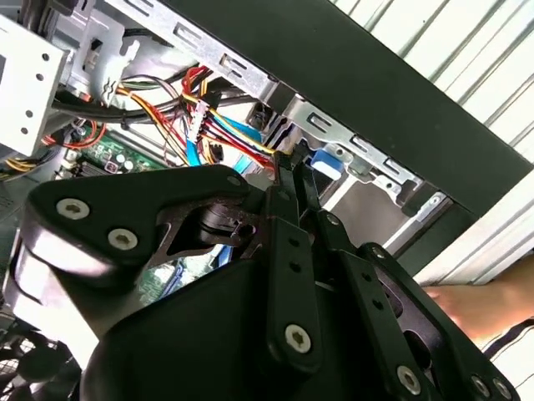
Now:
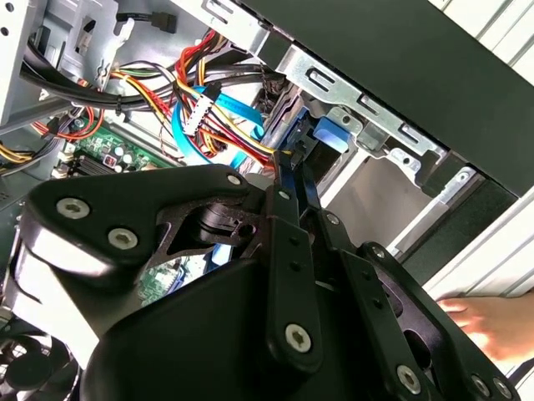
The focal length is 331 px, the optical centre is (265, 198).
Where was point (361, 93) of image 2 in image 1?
[354, 134]
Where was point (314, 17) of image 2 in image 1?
[316, 76]
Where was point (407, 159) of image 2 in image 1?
[390, 184]
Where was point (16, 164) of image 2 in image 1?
[19, 172]
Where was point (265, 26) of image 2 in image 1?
[274, 79]
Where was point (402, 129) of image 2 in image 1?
[386, 162]
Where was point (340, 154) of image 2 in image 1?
[333, 181]
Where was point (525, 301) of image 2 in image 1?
[489, 288]
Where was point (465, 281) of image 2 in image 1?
[439, 271]
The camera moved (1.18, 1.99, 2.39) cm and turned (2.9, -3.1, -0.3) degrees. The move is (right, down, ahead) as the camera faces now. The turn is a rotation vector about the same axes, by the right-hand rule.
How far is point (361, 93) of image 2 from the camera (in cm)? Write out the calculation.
Same point in image 1: (354, 134)
Lens distortion: small
With the camera's turn undone = (354, 134) rotated by (-2.9, 3.1, 0.3) degrees = (373, 151)
Disparity in y = 151 − 93 = 58 px
Pixels from centre = 151 − 198 = -47 px
Depth = (focal length × move down − pixels from centre × move ahead) ÷ disparity = (331 × 1.99 − (-47) × 2.39) ÷ 58 = (658.69 − (-112.33)) ÷ 58 = 771.02 ÷ 58 = 13.3 cm
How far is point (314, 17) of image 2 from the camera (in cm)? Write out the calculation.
Same point in image 1: (316, 76)
Lens distortion: small
With the camera's turn undone = (316, 76) rotated by (-2.9, 3.1, 0.3) degrees = (334, 94)
Disparity in y = 94 − 17 = 77 px
Pixels from centre = 94 − 198 = -104 px
Depth = (focal length × move down − pixels from centre × move ahead) ÷ disparity = (331 × 1.99 − (-104) × 2.39) ÷ 77 = (658.69 − (-248.56)) ÷ 77 = 907.25 ÷ 77 = 11.8 cm
